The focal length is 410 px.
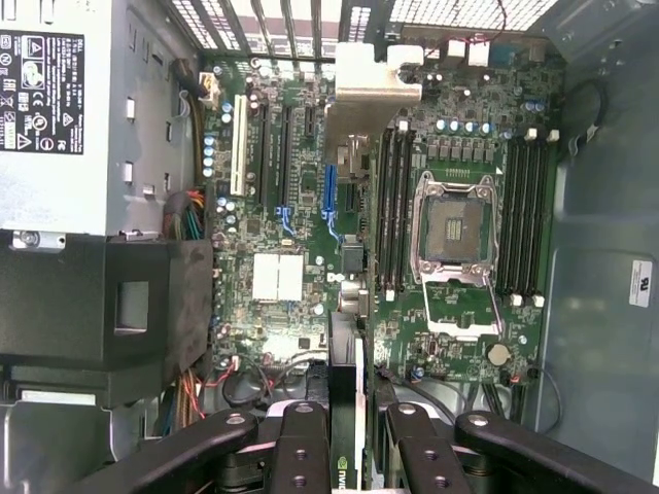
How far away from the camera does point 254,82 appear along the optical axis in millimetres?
360

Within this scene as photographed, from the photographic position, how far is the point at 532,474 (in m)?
0.085

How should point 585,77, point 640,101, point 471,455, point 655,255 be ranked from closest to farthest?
point 471,455
point 655,255
point 640,101
point 585,77

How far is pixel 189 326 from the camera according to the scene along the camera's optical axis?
301 millimetres

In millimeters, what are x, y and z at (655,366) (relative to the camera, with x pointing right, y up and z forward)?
(199, -70, 245)

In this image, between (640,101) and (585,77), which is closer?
(640,101)

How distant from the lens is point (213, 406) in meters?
0.371

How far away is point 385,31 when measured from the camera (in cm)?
33.4

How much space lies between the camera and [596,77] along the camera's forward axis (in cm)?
32.0

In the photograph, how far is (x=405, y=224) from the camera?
369 mm

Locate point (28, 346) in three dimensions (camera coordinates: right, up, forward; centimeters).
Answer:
(-17.0, -5.4, 22.7)

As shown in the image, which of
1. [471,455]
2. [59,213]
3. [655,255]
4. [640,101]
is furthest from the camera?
[640,101]

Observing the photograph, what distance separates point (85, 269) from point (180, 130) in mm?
153

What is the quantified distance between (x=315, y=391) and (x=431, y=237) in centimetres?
27.0

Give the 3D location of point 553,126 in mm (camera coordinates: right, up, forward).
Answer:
(204, 114, 365)

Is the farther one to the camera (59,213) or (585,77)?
(585,77)

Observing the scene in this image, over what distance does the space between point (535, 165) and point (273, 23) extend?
0.841 feet

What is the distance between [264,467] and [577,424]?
0.322m

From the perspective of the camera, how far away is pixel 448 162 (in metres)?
0.367

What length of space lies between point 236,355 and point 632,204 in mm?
338

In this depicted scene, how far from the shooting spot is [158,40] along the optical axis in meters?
0.276

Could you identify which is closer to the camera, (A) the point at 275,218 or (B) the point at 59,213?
(B) the point at 59,213

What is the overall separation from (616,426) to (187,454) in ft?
1.004
